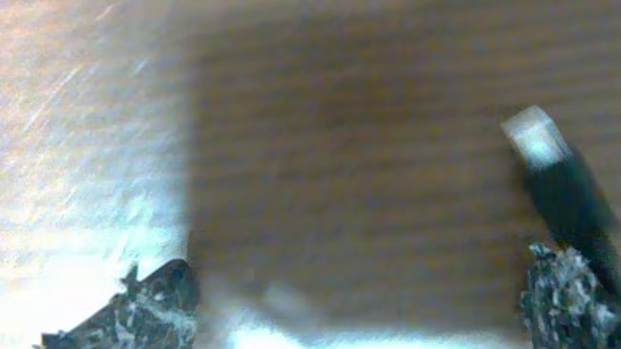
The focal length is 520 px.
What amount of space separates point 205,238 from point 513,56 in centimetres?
6.4

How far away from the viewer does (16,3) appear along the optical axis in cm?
9.3

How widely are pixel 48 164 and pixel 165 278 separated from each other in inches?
1.28

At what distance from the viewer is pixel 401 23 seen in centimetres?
8.7

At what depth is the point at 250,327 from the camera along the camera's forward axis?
101 millimetres

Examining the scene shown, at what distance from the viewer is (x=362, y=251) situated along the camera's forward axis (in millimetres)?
95

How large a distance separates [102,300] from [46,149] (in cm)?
3.0

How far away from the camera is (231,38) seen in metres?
0.090

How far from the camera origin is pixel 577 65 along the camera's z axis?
3.33 inches

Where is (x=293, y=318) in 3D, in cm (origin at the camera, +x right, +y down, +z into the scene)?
(-0.3, 2.7, 9.9)

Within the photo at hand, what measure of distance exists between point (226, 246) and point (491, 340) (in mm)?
52

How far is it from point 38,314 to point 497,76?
0.317 feet

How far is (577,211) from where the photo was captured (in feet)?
0.294

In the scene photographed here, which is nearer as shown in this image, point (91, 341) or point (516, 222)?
point (91, 341)

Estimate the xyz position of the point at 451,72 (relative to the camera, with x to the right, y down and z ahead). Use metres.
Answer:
(0.025, -0.018, 0.087)

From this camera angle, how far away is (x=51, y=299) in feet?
0.341

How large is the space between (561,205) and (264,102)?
56 millimetres

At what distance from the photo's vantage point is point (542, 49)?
8.5 centimetres

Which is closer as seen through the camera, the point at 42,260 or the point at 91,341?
the point at 91,341

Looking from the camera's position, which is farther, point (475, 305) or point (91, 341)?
point (475, 305)

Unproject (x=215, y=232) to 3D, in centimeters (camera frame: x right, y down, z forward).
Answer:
(-1.7, 1.0, 9.8)
